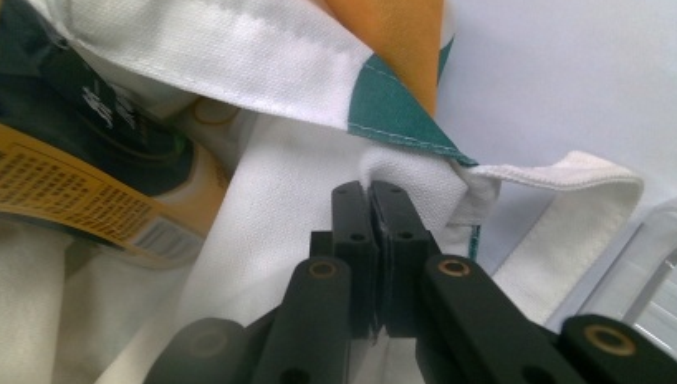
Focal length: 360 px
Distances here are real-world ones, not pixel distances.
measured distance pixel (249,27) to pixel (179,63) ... 21 millimetres.
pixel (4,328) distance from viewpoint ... 108 millimetres.
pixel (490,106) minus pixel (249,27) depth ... 69 millimetres.
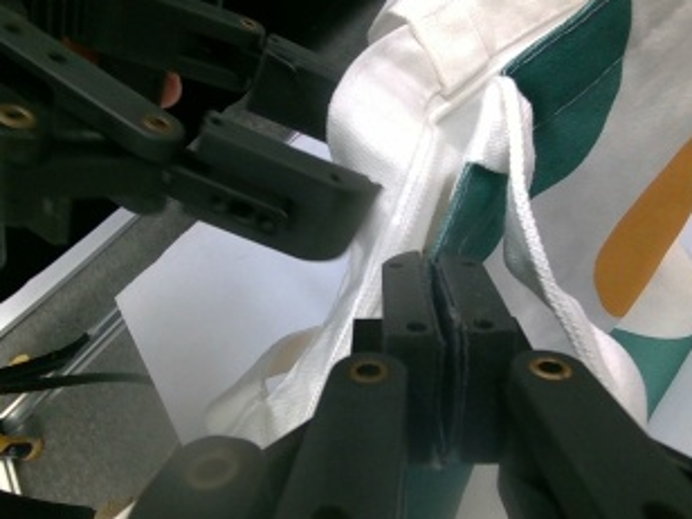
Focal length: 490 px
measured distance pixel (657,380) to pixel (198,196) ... 282 millimetres.
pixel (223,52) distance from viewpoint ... 156 millimetres.
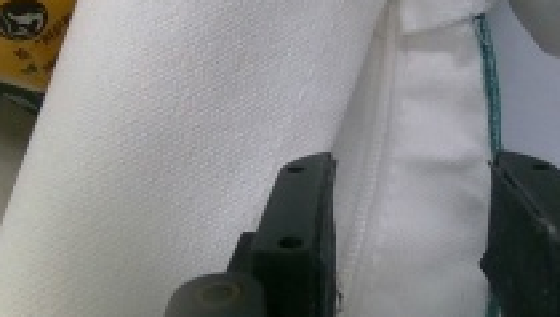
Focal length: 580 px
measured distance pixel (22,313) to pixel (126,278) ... 14 millimetres.
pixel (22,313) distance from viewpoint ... 89 millimetres.
